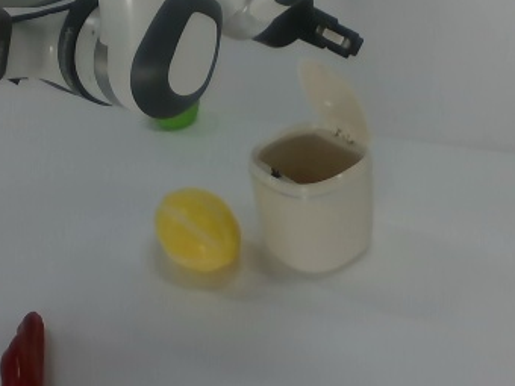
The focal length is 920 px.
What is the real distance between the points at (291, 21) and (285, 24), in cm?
0.7
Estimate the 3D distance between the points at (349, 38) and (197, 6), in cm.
20.3
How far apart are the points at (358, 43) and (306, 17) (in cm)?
12.4
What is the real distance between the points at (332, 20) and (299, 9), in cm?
7.8
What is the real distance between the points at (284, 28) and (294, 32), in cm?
1.7
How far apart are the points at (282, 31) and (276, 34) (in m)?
0.006
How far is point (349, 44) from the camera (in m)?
0.90
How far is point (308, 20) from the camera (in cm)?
88.0
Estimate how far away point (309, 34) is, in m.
0.89
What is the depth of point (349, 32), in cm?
89.8
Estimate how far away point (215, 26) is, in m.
0.77
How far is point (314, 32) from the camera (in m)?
0.89
